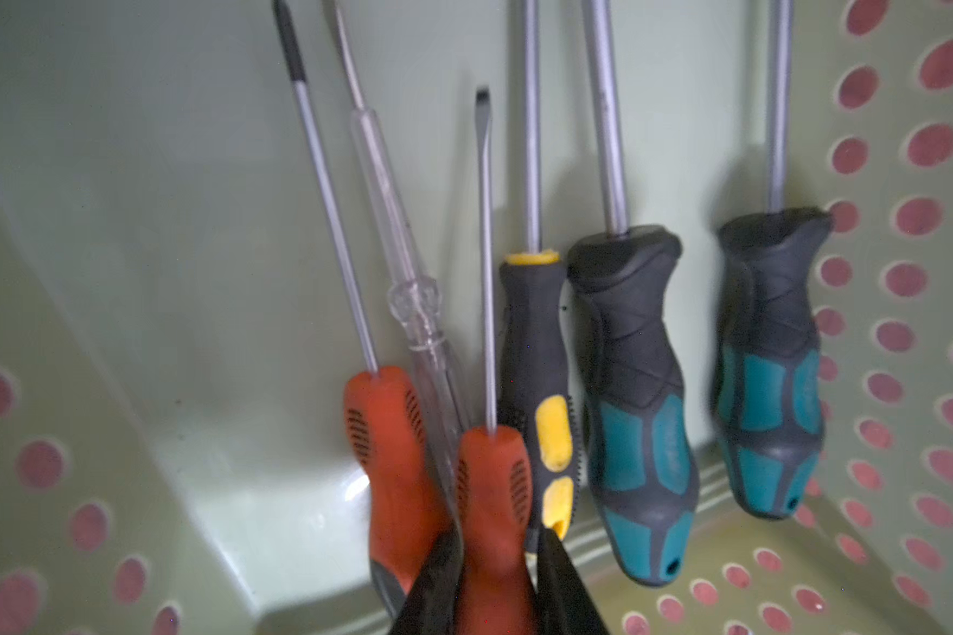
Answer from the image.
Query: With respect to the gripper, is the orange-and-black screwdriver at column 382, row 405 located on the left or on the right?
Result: left
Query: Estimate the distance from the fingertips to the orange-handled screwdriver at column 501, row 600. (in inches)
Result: 0.8 in
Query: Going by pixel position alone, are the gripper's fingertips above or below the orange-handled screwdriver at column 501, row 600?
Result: above
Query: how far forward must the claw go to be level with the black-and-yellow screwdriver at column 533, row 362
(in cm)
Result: 1.9 cm
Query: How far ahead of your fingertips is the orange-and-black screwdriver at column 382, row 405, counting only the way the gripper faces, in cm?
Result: 1.2 cm
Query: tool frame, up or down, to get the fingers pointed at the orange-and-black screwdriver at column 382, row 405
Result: up
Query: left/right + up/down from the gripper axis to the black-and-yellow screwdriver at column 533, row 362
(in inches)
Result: right 0.3 in, then up 1.5 in
